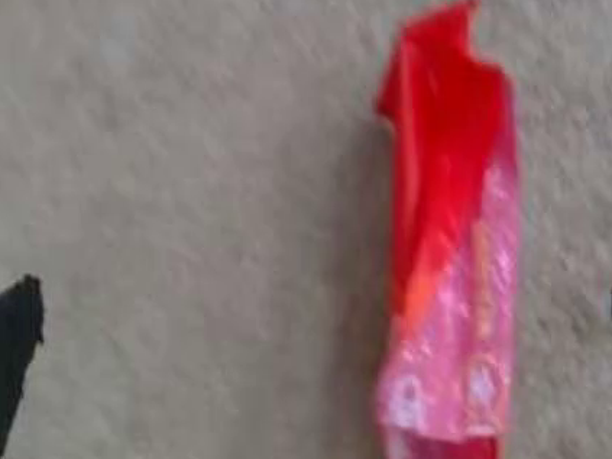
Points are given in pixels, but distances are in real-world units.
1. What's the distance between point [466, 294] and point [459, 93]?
Straight line: 0.055 meters.
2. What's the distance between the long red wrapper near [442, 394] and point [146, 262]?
Straight line: 0.115 meters.
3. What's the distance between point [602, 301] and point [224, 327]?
Straight line: 0.152 meters.
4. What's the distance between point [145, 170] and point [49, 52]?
Straight line: 0.053 meters.
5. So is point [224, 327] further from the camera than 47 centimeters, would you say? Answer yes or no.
No
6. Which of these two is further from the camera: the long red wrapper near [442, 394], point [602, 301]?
Probably point [602, 301].
